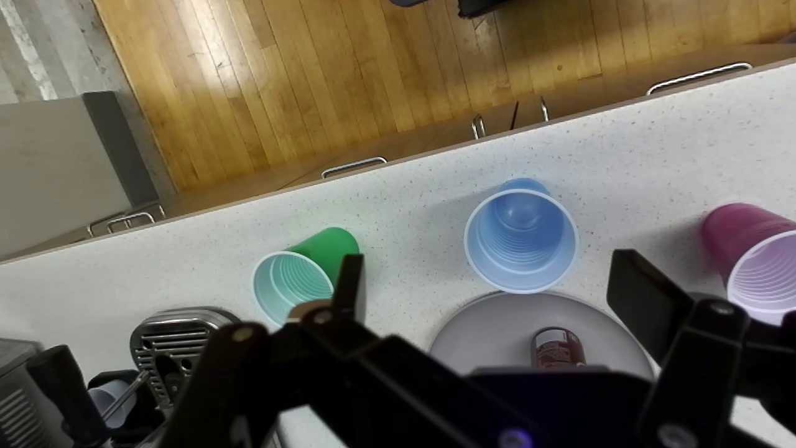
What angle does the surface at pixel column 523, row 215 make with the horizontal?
5 degrees

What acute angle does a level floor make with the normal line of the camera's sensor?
65 degrees

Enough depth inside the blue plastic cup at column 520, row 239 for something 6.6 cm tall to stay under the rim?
Yep

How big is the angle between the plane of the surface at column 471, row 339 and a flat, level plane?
4 degrees

